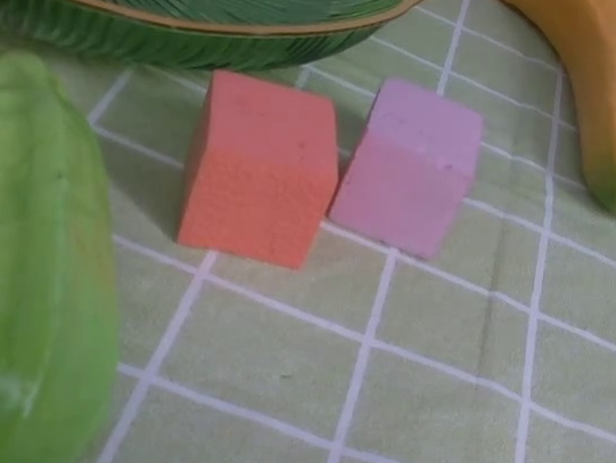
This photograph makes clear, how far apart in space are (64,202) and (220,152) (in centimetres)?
5.5

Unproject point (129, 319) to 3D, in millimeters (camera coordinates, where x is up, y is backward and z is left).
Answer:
(-22, -264, 44)

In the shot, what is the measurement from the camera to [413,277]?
306 mm

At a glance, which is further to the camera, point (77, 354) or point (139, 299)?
point (139, 299)

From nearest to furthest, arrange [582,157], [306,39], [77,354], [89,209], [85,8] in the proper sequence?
[77,354] < [89,209] < [85,8] < [306,39] < [582,157]

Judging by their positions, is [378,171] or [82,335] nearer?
[82,335]

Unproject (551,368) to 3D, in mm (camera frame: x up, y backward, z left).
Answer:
(-40, -294, -71)

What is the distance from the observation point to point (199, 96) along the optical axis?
13.27 inches

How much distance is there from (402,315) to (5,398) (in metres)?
0.129

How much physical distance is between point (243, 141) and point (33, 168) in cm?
6.0

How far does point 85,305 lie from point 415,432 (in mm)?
94

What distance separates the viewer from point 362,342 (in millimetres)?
280

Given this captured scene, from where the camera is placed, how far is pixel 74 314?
0.208 metres

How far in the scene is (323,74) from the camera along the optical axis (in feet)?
1.215

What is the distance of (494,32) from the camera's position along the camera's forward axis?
435 millimetres

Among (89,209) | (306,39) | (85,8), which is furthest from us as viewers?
(306,39)

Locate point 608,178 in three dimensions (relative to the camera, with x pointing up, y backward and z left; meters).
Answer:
(0.019, -0.356, -0.106)

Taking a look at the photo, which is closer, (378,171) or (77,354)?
(77,354)

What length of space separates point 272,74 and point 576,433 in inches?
6.30

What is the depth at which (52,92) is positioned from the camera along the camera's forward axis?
0.818ft

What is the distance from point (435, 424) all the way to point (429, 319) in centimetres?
3.8

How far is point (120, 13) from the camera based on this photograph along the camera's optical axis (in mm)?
295

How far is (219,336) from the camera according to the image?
268mm
